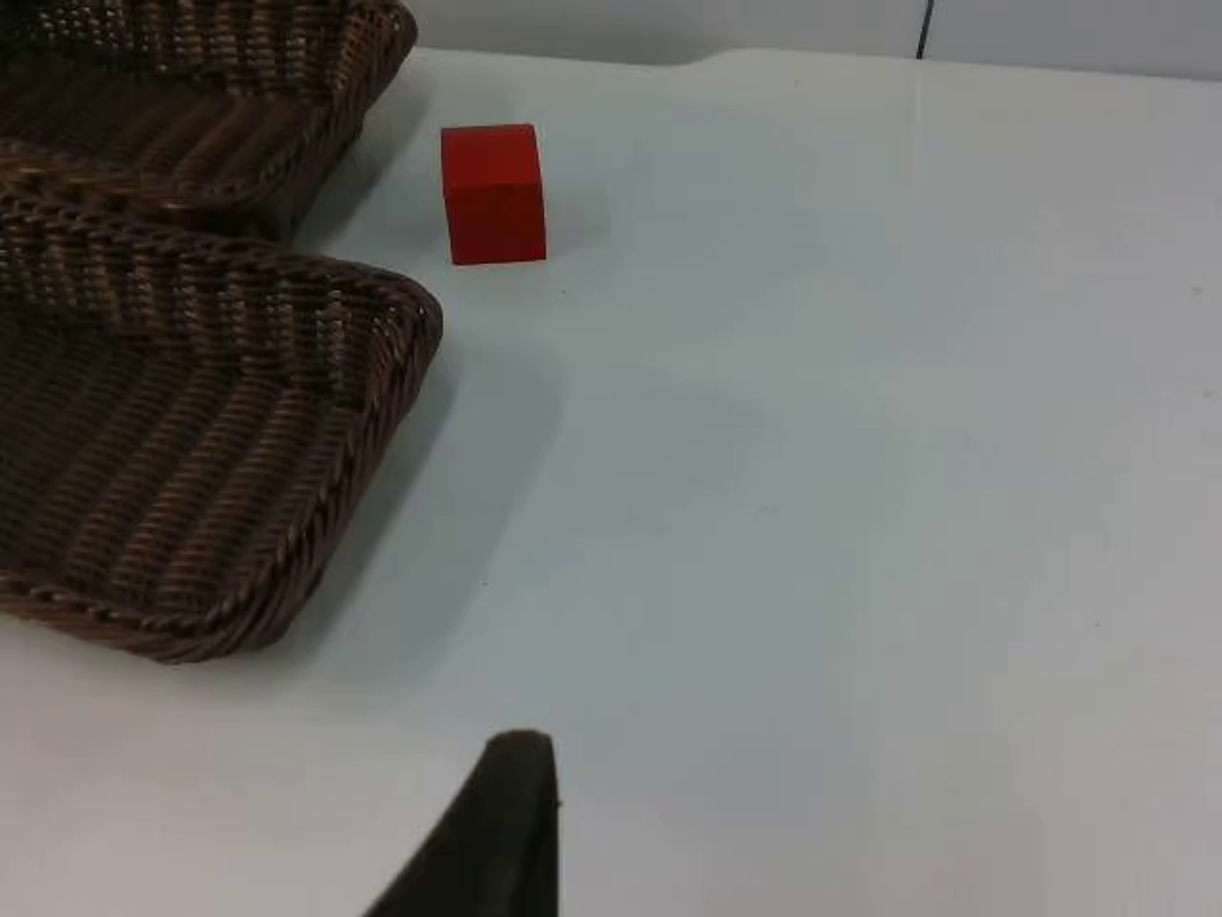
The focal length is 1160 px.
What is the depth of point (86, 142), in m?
0.640
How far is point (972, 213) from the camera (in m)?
0.625
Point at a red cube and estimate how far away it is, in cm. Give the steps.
Position in the image: (495, 191)
Edges: (489, 126), (497, 265)
Apparent size = √((497 - 489)² + (265 - 126)²) = 139 px
True size ≈ 6.8 cm
Distance = focal length · true size / apparent size = 1160 · 6.8 / 139 = 56.7 cm
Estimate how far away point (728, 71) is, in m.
0.718
